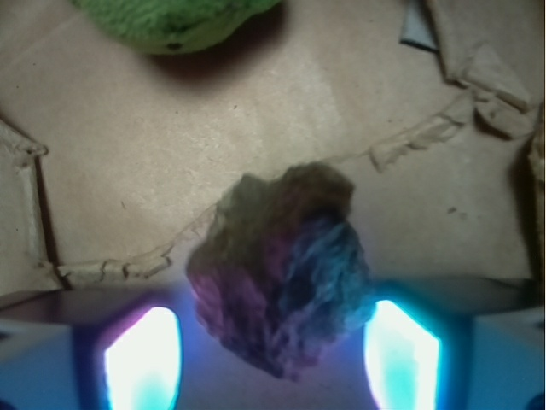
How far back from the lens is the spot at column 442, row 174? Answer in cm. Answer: It's about 6.1 centimetres away.
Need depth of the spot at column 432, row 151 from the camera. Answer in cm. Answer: Approximately 6.1 centimetres.
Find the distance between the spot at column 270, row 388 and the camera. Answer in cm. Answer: About 6.5 centimetres from the camera.
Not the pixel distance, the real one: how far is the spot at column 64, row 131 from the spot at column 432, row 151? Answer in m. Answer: roughly 0.087 metres
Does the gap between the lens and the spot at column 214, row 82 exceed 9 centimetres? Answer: No.
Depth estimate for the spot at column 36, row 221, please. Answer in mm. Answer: Somewhere near 66 millimetres.
